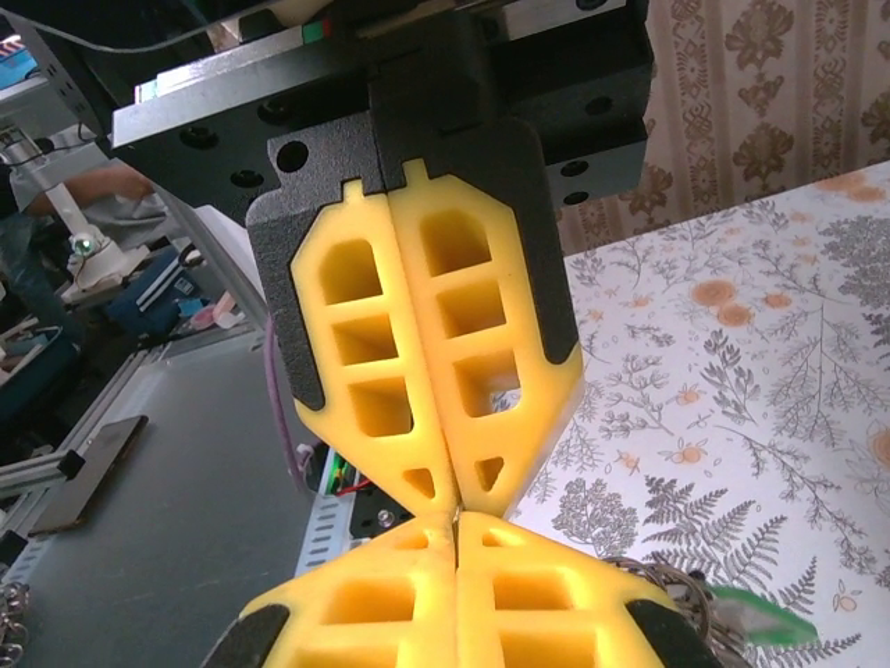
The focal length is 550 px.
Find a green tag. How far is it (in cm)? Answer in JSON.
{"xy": [765, 622], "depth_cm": 30.2}
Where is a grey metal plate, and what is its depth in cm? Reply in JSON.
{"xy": [196, 529], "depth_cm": 52.9}
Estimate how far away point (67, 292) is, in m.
1.155
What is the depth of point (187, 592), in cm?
47.3
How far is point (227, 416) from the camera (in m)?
0.665
